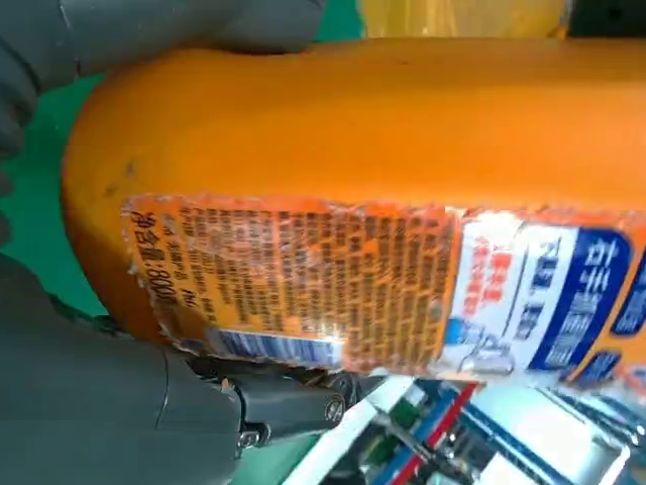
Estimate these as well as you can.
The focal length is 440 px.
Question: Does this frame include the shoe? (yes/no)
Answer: no

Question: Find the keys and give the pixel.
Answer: The camera can't see the keys from here.

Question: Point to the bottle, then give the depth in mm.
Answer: (436, 132), 87 mm

